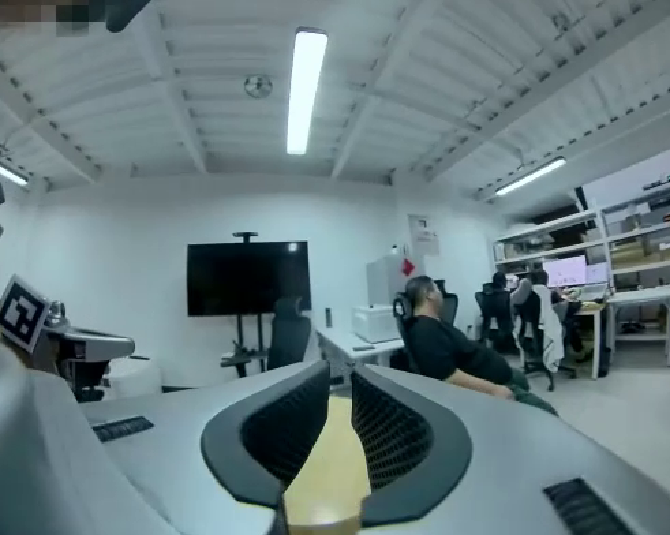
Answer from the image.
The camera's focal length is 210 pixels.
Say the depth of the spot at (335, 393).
~297.2 centimetres
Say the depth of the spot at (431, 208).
~420.2 centimetres
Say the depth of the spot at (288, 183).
~358.2 centimetres
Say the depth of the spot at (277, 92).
~207.4 centimetres
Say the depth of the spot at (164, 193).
~287.5 centimetres
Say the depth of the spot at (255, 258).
~264.5 centimetres
